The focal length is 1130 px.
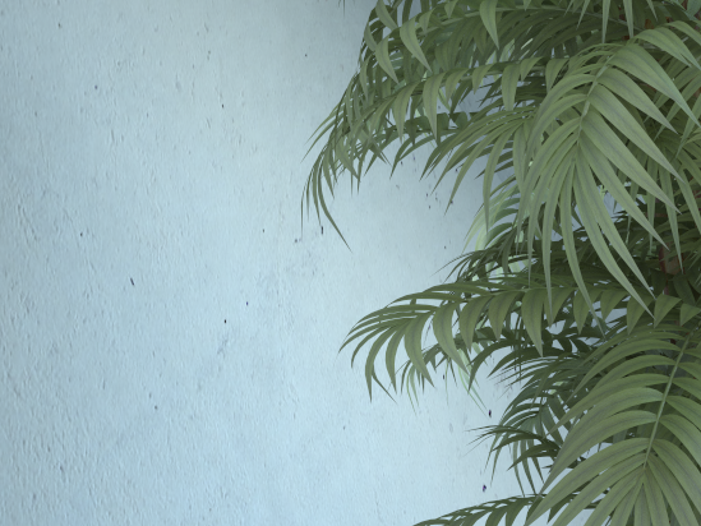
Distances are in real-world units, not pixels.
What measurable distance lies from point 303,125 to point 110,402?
69 cm

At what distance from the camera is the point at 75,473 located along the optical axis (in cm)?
185

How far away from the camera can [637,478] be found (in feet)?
2.77

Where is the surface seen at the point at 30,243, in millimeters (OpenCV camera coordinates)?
(-523, -32, 1816)

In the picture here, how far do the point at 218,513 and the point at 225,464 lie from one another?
9 cm

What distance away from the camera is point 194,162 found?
2.05 m

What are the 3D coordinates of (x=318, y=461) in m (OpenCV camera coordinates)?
(-0.06, 0.39, 2.22)

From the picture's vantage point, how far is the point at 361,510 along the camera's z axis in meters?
2.29

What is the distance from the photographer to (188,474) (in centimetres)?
201

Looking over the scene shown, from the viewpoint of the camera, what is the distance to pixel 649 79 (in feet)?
2.77

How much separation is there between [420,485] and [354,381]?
11.6 inches

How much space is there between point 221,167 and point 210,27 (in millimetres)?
262

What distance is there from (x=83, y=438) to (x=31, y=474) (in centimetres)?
11

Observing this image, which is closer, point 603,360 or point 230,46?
point 603,360

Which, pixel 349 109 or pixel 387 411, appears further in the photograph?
pixel 387 411

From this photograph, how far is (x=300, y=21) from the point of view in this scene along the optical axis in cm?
225

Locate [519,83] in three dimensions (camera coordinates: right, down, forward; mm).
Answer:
(353, -378, 2428)

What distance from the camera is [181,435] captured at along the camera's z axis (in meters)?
2.00

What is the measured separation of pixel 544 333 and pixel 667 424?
0.53m

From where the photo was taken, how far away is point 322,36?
229cm

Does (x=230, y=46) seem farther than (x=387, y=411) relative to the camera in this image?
No

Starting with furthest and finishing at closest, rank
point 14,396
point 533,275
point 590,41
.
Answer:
point 14,396 > point 590,41 > point 533,275

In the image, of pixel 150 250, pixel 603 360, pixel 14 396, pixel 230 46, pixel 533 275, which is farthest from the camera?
pixel 230 46
